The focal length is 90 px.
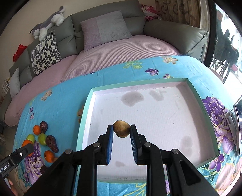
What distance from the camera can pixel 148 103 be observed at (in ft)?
0.741

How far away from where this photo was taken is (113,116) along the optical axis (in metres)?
0.223

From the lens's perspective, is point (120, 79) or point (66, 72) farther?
point (66, 72)

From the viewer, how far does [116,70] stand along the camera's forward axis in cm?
34.7

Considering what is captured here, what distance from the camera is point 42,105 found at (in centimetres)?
32.1

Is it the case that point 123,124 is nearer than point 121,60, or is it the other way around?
point 123,124

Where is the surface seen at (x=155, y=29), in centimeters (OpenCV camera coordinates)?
(29.3, -61.4, 54.2)

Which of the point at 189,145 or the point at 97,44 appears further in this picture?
the point at 97,44

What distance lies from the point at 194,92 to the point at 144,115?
0.159m

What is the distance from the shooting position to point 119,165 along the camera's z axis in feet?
0.501

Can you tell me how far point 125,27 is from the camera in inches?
22.17

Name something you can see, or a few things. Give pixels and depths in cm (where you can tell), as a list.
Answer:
- small brown round fruit (122,128): 11.8 cm
- teal-rimmed tray (84,119): 20.9 cm
- patterned cushion (45,53)
- plush toy (48,24)

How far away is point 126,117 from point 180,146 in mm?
140

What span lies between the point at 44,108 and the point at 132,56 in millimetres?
474

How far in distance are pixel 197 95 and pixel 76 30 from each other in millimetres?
1129

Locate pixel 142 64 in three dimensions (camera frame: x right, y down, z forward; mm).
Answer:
(89, -159, 341)

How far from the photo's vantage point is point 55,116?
0.870 ft

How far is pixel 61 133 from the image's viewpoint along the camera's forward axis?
0.221 meters
